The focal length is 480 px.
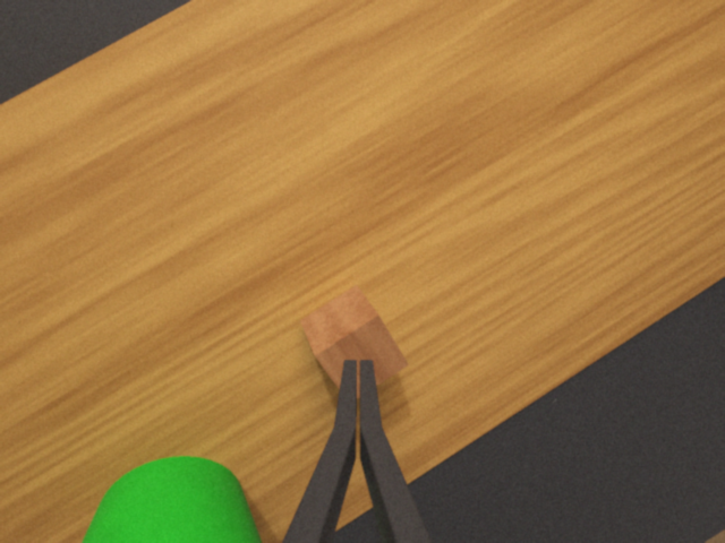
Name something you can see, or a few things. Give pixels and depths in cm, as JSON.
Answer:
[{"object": "cube", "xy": [352, 337], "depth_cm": 18.6}]

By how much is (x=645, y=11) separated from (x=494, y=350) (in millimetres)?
166

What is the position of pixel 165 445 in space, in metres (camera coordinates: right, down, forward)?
(-0.086, 0.076, 0.212)

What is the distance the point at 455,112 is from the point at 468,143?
0.046 feet

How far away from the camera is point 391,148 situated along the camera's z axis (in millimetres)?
192

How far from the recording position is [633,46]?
20.9 centimetres

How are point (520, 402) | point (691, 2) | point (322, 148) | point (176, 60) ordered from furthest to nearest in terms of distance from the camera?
1. point (520, 402)
2. point (691, 2)
3. point (322, 148)
4. point (176, 60)

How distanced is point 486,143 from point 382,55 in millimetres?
58

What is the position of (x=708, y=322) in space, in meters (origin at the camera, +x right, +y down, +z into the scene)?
(0.217, 0.032, 0.302)

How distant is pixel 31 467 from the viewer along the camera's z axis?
0.196m

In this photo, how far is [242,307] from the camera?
0.198 meters

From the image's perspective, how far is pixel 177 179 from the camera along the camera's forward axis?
0.564ft

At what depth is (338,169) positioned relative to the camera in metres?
0.189

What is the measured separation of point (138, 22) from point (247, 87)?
1.48 inches

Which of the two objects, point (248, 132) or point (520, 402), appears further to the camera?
point (520, 402)

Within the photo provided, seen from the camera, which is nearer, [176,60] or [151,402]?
[176,60]

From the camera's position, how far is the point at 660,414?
32.3 centimetres

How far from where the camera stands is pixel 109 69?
15.3 centimetres
